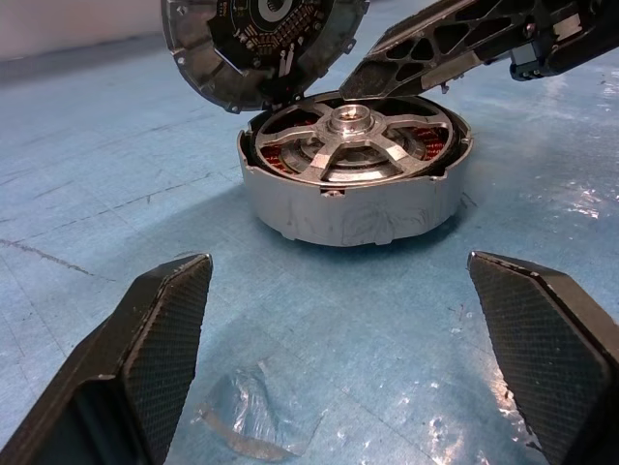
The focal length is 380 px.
### How far back from the lens is the lid at pixel (257,44)?
About 0.159 metres.

### Estimate how far the surface at (247,165) lies from the lid at pixel (257,44) in the physical scene.
About 0.054 metres.

### Estimate depth: the surface at (548,95).
About 0.260 metres.

### The surface at (247,165) is less than 0.26 metres from camera, true? Reply YES or NO.
YES.

